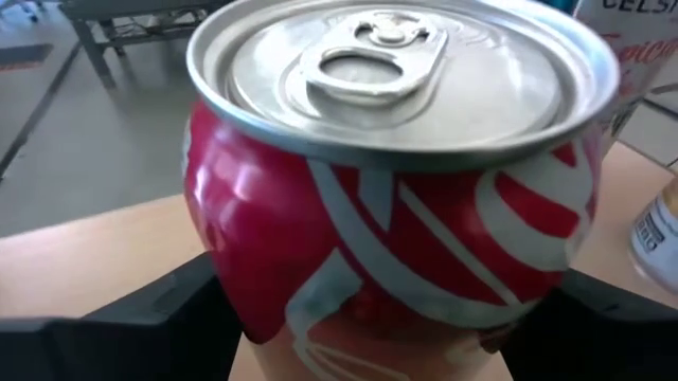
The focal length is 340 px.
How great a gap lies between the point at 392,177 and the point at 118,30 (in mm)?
3445

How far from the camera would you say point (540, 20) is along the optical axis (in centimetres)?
8.4

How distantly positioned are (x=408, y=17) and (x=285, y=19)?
0.102 feet

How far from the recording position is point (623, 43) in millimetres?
147

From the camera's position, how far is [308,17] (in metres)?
0.088

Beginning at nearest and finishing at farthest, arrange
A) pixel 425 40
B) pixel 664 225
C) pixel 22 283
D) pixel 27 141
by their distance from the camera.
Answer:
pixel 425 40 → pixel 664 225 → pixel 22 283 → pixel 27 141

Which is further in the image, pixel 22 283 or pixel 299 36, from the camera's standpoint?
pixel 22 283

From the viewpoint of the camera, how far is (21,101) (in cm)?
240.1

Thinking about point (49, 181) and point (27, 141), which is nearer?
point (49, 181)

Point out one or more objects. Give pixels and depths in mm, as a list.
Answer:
- red can [392,213]: 53 mm

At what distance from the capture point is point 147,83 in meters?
2.519

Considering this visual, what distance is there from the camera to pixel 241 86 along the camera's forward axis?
0.068 m

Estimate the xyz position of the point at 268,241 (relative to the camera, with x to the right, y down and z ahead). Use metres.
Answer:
(-0.011, 0.008, 0.057)

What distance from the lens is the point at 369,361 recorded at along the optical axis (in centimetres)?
6.6

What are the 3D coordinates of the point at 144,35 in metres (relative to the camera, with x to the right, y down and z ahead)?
(-1.506, -1.218, 2.661)

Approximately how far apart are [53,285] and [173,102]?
2.423m

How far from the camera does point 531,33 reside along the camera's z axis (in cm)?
8.3

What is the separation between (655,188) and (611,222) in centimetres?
4.4
